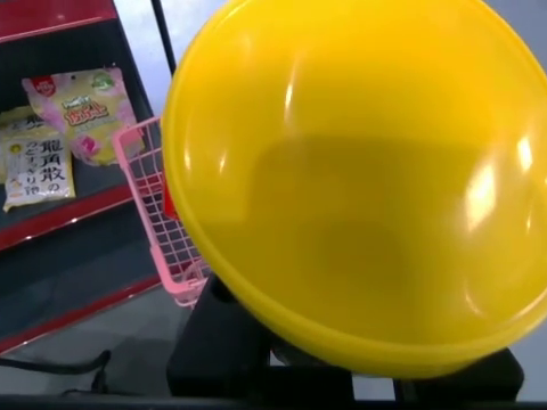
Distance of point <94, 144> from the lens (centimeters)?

Maybe 79.9 cm.

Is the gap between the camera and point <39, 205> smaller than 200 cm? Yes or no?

Yes

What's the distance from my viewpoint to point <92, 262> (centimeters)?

Looks like 115.3 cm.

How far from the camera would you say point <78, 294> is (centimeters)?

111.6 cm, roughly.

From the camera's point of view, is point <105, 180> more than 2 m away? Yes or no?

No

